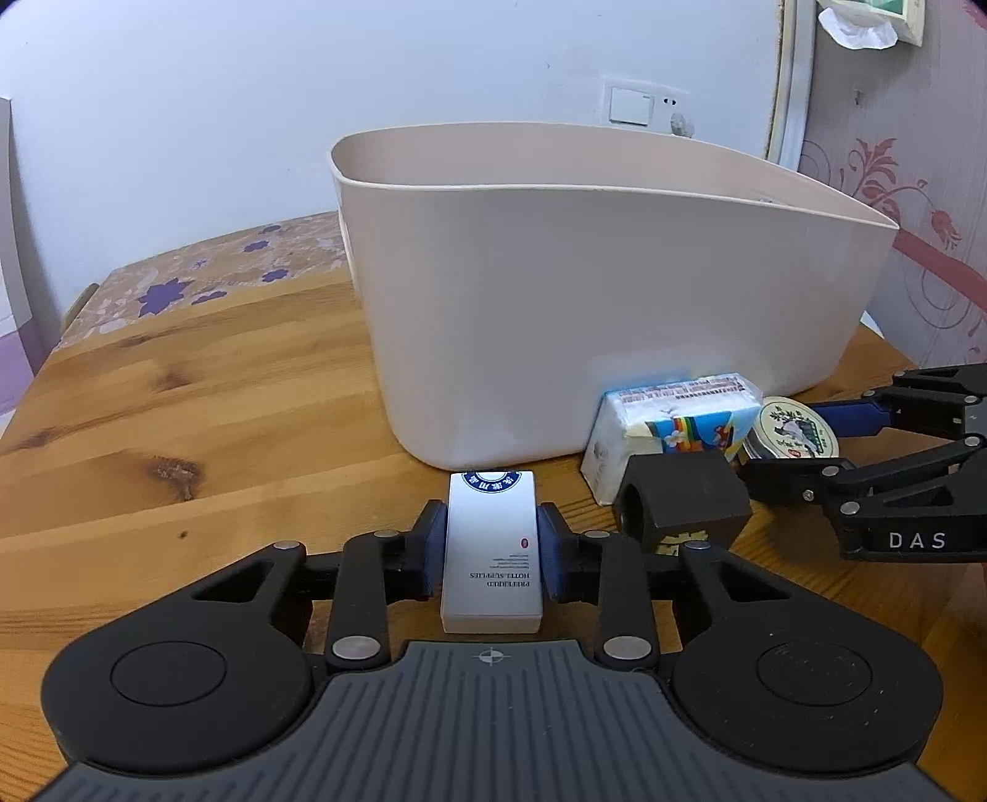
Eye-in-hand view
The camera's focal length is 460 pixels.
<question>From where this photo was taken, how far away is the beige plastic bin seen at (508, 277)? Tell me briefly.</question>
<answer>0.122 metres from the camera.</answer>
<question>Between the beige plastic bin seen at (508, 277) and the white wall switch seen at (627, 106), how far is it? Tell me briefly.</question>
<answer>About 0.608 metres.</answer>
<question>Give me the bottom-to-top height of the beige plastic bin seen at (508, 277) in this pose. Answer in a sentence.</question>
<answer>It stands 0.121 metres high.</answer>
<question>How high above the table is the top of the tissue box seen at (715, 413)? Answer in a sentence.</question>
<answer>It reaches 0.049 metres.</answer>
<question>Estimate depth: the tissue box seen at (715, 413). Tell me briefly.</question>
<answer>About 0.155 metres.</answer>
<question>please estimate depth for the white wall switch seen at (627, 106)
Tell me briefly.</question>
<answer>Close to 0.542 metres.</answer>
